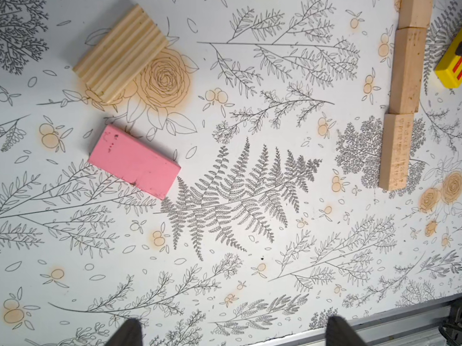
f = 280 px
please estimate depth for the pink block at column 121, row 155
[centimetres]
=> around 20.2 cm
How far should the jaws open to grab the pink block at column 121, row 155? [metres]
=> around 0.028 m
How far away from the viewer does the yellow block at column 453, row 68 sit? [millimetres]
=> around 291 mm
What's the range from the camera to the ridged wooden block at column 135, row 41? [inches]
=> around 7.5 in
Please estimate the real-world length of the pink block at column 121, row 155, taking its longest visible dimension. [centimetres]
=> around 6.0 cm
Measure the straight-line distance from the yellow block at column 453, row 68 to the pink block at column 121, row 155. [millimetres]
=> around 333 mm
